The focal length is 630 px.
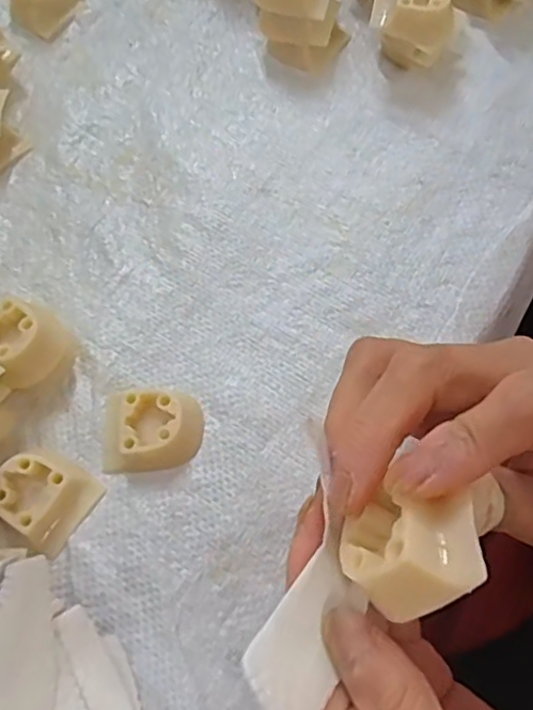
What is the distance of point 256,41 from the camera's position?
1.296ft

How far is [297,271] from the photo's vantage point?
334 mm

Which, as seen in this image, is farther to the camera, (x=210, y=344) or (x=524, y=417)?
(x=210, y=344)

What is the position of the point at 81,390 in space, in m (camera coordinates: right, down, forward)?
(-0.091, 0.017, 0.316)

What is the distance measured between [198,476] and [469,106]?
0.853ft

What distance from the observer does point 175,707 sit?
0.26m

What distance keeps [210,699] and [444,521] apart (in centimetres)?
15.1

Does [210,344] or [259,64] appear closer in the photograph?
[210,344]

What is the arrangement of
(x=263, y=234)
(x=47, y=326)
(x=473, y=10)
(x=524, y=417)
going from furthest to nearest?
(x=473, y=10)
(x=263, y=234)
(x=47, y=326)
(x=524, y=417)

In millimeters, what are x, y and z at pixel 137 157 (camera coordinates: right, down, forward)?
(-75, -115, 370)

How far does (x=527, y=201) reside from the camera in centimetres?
33.6

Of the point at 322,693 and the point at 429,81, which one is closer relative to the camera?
the point at 322,693

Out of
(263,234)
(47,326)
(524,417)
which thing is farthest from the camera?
(263,234)

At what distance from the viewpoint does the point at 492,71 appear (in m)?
0.37

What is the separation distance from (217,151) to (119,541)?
0.720 feet

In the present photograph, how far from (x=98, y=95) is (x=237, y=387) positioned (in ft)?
0.69

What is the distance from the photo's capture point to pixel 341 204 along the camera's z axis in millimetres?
346

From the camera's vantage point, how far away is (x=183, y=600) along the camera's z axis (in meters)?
0.27

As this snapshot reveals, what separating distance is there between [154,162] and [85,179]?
0.04 m

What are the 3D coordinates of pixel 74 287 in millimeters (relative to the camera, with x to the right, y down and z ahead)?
(-101, -36, 337)

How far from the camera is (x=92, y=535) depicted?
0.943 feet

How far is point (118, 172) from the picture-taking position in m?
0.37

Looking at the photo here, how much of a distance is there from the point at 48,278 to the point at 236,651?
0.688 ft
